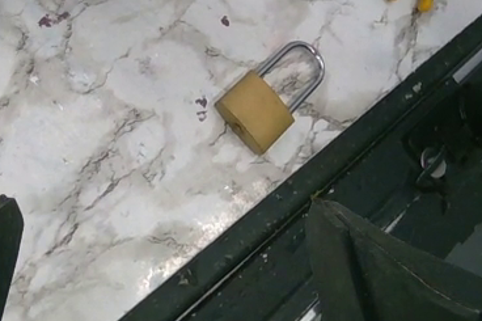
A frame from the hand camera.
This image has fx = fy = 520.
[request] Which side of the gripper jaws is the brass padlock at (x=250, y=108) on in the image, right or left?
[reply] right
[request] Is the gripper's fingertip position short of the brass padlock at (x=250, y=108) after moving 10 cm forward? Answer yes or no.
[reply] Yes.
